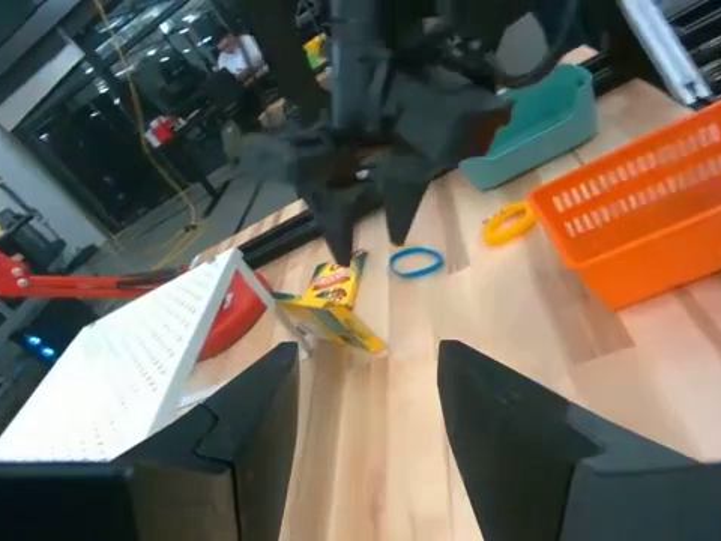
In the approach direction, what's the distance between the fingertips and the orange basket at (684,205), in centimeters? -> roughly 26.4 centimeters
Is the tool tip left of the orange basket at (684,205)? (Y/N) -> Y
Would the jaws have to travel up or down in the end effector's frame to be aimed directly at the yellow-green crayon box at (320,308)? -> down
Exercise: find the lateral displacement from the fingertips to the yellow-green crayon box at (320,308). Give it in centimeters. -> left 1.9 centimeters
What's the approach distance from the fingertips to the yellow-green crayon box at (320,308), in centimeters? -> roughly 28.9 centimeters
